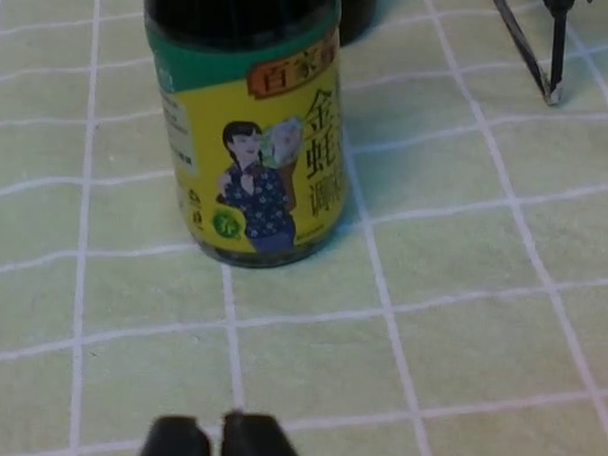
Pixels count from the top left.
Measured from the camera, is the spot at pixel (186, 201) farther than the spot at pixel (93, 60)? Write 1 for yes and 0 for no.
0
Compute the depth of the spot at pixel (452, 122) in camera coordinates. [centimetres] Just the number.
39.5
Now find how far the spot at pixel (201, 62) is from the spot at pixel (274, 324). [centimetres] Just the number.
8.7
